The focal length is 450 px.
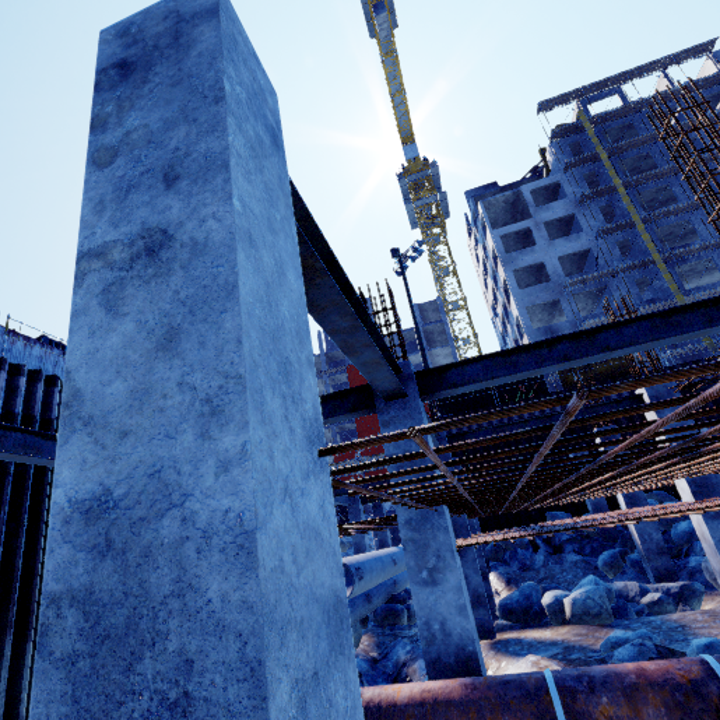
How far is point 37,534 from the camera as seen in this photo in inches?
406

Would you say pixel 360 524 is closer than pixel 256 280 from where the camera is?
No

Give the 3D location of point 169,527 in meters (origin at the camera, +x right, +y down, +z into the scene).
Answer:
(-0.46, 0.41, 1.07)

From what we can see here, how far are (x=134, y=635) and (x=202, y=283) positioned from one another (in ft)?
2.96

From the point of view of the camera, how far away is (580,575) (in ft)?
50.8

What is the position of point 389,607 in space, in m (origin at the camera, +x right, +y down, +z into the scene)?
(0.76, 6.68, 12.24)

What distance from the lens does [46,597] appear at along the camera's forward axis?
1.09m

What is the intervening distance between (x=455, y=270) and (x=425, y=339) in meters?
17.6

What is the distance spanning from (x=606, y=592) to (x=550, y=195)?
44.8 meters

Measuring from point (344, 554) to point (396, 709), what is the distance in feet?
113

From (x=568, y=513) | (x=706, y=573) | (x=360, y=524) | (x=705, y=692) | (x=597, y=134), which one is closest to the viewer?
(x=705, y=692)

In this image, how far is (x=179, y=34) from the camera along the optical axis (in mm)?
1770

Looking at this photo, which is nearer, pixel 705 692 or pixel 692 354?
pixel 705 692

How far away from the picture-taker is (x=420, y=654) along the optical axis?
881 centimetres

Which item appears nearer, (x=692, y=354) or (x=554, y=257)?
(x=692, y=354)

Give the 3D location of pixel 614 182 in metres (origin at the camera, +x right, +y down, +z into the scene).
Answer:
(22.14, -15.56, 40.00)

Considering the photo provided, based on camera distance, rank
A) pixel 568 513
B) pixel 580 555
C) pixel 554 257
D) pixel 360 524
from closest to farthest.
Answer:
1. pixel 360 524
2. pixel 580 555
3. pixel 568 513
4. pixel 554 257

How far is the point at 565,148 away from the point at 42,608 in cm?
5319

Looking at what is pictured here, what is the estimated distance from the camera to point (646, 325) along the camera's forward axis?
5994 mm

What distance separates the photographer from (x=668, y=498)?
19118mm

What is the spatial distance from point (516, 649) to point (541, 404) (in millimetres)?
9036

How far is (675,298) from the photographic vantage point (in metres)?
35.3

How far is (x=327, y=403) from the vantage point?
6795 millimetres
